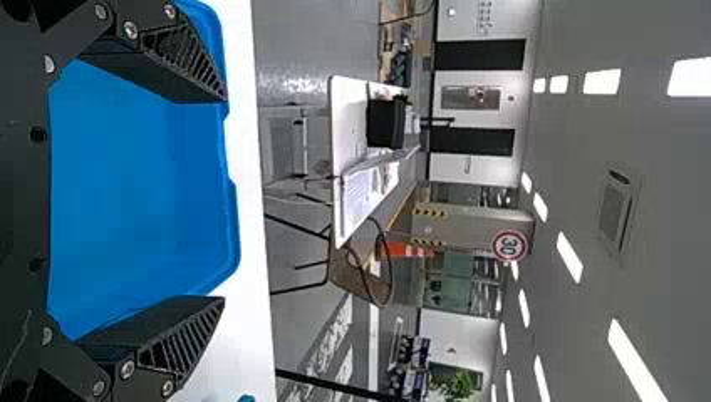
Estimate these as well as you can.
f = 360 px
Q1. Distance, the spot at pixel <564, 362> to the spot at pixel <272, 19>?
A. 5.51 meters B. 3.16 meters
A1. A.

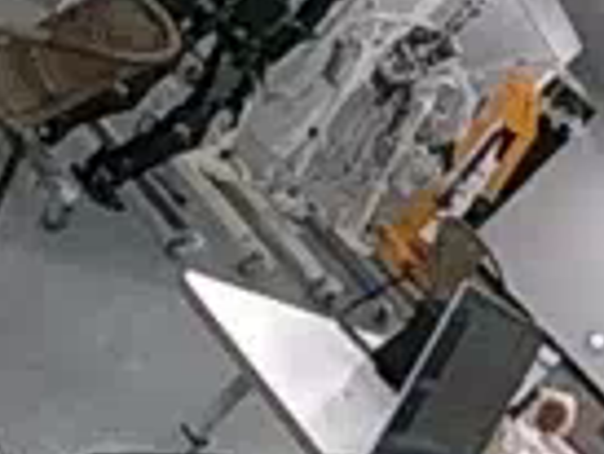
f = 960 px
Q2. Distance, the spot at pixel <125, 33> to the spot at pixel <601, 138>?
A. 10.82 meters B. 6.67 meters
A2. B.

